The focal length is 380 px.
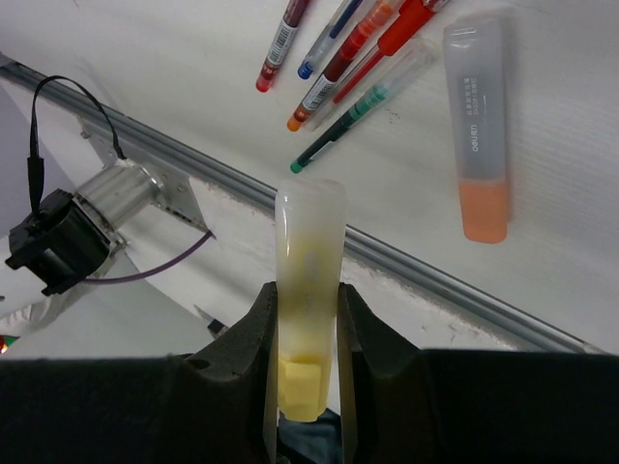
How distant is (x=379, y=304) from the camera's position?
0.362 meters

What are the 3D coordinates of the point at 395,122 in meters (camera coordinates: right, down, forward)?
(0.046, -0.063, 0.214)

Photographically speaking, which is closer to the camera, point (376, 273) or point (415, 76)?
point (415, 76)

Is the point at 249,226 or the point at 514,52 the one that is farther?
the point at 249,226

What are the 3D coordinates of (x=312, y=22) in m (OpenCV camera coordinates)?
(-0.001, -0.112, 0.200)

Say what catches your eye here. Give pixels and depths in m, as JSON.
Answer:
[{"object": "marker", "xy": [479, 127], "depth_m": 0.182}]

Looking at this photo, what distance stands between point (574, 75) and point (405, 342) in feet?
0.443

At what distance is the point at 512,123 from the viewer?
177 millimetres

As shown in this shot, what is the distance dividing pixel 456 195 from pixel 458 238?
36 millimetres

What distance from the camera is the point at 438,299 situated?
0.307 meters

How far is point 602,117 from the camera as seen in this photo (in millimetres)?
154

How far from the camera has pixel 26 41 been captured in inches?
16.88

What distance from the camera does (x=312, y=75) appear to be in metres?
0.225

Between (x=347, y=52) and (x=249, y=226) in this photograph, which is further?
(x=249, y=226)

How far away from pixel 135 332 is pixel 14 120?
20.66 inches

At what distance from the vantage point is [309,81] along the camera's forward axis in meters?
0.230

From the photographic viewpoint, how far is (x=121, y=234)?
2.672 ft

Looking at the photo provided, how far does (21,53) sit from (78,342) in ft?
2.159
